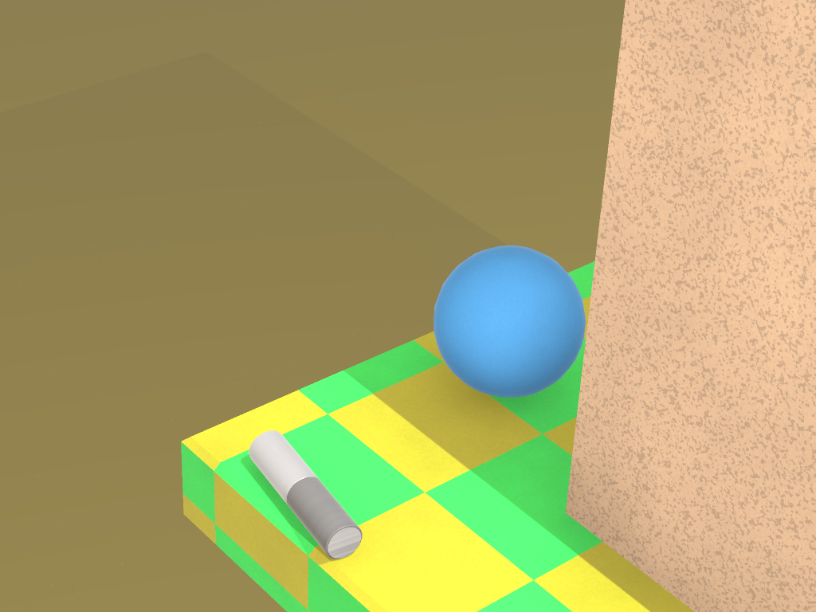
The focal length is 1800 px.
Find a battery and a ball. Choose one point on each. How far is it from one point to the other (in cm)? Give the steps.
Battery: pixel (305, 495), depth: about 45.9 cm
Ball: pixel (509, 321), depth: about 48.6 cm
Offset across the image: about 6.9 cm
Depth offset = 48.6 - 45.9 = 2.7 cm
Distance = sqrt(offset across the image^2 + depth offset^2) = sqrt(6.9^2 + 2.7^2) = 7.4 cm
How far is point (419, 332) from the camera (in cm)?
215.8
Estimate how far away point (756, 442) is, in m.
0.41
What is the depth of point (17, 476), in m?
1.90
